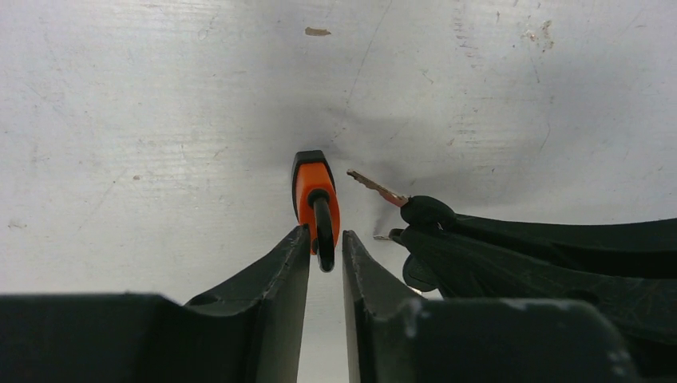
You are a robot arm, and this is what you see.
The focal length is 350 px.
Less than 10 centimetres from the camera: is that where the spot at pixel (298, 147) is? (yes/no)
Answer:
no
How far is the small orange padlock near (313, 196) beyond the spot at pixel (654, 321) as seen from the camera? Roughly is fine.
Answer:
roughly 7 centimetres
How far away from the viewer does the spot at pixel (61, 128) sit? Roughly is fine.
Answer:
roughly 17 centimetres
